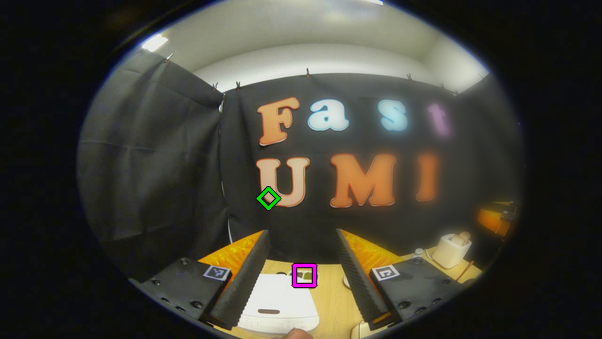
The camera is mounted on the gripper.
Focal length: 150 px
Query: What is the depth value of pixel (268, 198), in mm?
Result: Pixel (268, 198) appears at a camera distance of 895 mm.
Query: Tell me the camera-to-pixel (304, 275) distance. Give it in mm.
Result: Measured from the camera, pixel (304, 275) is 580 mm away.
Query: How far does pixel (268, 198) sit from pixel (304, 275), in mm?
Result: The distance of pixel (304, 275) from pixel (268, 198) is about 549 mm.
